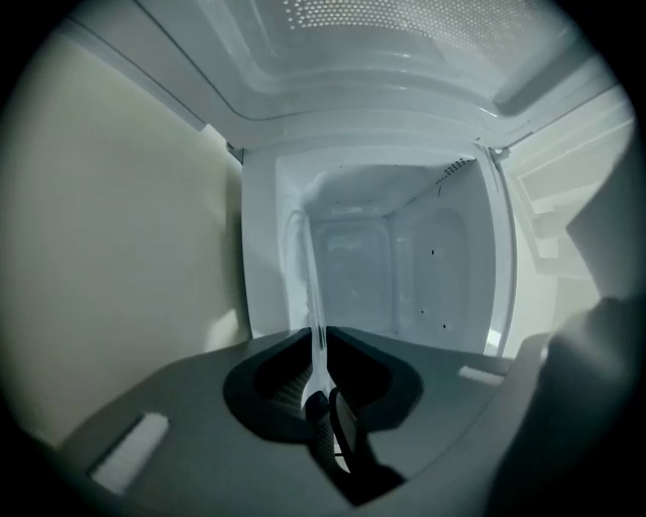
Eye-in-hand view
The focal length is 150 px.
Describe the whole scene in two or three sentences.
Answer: A wide-angle view looks past a dark gripper into an open, box-shaped white cavity that resembles a microwave interior. A pale, thin object seen edge-on rises from between the gripper's fingers, and a panel with a perforated area is at the top. Light, plain surfaces lie on either side.
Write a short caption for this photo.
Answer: Gripper facing an open white cavity
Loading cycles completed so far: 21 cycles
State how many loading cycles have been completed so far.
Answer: 21 cycles
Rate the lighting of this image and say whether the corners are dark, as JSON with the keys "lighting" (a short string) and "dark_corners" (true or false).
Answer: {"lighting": "uneven, with bright patches and shadows", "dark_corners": true}
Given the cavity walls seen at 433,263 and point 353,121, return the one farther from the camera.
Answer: cavity walls seen at 433,263
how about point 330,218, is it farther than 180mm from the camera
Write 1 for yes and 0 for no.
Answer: 1
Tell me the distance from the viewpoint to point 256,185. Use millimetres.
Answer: 96
